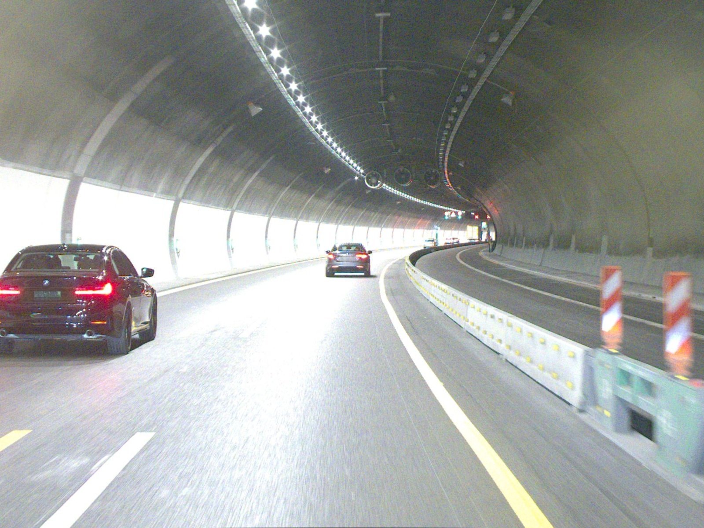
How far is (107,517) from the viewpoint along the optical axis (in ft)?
27.3

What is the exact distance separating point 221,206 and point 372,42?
19769 millimetres

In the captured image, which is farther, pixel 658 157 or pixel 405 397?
pixel 658 157

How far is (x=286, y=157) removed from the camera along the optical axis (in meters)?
79.7

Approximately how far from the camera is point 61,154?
113 ft

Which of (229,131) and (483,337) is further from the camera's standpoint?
(229,131)

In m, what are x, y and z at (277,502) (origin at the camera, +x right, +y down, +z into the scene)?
(-0.43, 1.39, 8.84)

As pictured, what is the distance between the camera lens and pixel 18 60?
26.8 m

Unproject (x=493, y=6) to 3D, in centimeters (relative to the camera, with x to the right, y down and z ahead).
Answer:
(383, -696, 4104)

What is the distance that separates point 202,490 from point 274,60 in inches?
1520

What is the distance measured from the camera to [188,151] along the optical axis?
5180cm

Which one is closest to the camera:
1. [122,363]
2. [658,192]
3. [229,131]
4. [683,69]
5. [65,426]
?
[65,426]

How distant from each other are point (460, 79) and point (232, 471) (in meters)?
51.2

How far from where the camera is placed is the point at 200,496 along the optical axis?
9037 mm

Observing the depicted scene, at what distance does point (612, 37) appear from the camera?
38.3m

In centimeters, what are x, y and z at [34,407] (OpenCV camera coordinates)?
(-291, 130, 1377)

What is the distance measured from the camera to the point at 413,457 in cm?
1060

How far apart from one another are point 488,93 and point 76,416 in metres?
48.3

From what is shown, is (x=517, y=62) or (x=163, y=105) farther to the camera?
(x=517, y=62)

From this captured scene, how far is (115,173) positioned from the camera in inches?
1647

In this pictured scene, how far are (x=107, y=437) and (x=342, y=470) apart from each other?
2570mm

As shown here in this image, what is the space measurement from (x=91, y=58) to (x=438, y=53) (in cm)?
2392

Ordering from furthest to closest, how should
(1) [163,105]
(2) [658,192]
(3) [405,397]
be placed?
(2) [658,192], (1) [163,105], (3) [405,397]
